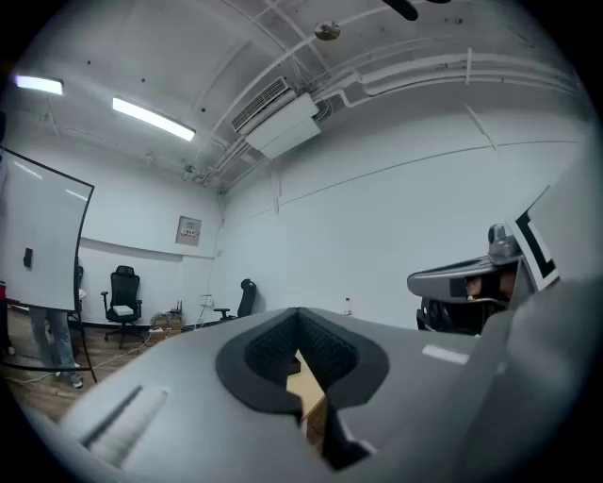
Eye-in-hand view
1. From this vantage point, how far off is the point at 272,211 in centimeters? Leave out the unit.
216
2. Which one is more in the foreground, the point at 206,171 or the point at 228,188?
point at 206,171
3. Is the point at 418,190 more remote from the camera than the point at 269,186?
No.
4. Quick one: depth of the point at 298,266 in centimeters? Leave out the unit.
168
5. What's the distance to the point at 198,306 from the camera position in centimeters? Leave out the unit.
253
6. Kindly provide the distance between the point at 298,266 and the point at 272,211. (in centimeters) Leave out the unit.
98
